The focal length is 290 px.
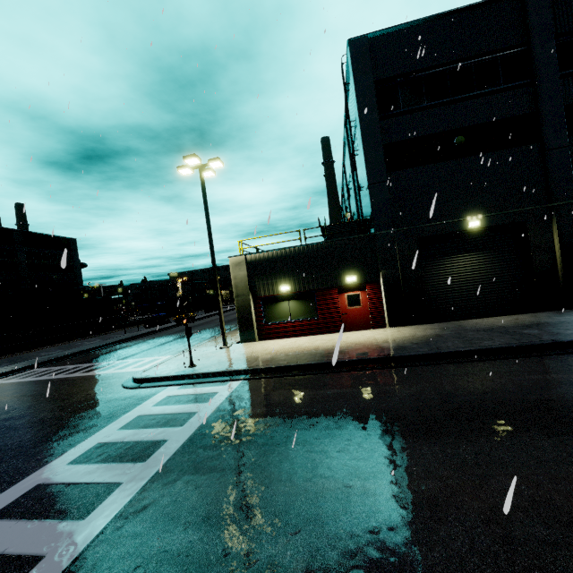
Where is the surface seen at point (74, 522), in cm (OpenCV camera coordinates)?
(-321, 357, 434)

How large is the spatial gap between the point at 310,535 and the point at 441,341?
909 cm

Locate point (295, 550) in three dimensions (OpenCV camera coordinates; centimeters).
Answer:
(10, 312, 339)

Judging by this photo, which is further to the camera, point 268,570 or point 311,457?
point 311,457

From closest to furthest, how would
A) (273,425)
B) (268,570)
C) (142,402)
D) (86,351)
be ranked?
(268,570) < (273,425) < (142,402) < (86,351)

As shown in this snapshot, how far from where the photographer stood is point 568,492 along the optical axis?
366 centimetres

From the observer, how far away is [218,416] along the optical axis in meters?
7.42

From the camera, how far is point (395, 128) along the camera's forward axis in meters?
14.6

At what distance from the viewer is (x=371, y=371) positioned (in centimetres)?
930

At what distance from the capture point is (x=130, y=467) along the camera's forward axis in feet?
18.4

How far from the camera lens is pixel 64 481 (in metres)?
5.46

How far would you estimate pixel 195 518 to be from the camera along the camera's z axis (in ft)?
13.4

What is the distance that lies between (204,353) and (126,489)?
32.5 ft

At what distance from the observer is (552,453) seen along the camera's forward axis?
441 cm

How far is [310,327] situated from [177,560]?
12.5 metres

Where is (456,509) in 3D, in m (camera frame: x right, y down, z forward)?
(2.15, 2.84, 3.64)

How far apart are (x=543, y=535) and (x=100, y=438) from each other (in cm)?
848

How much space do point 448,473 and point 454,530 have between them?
3.42 ft

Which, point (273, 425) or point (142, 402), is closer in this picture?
point (273, 425)

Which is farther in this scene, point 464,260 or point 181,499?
point 464,260

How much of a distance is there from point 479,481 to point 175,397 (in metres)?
8.35

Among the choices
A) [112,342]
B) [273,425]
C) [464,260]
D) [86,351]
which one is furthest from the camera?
[112,342]

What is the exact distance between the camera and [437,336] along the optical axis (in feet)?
38.1
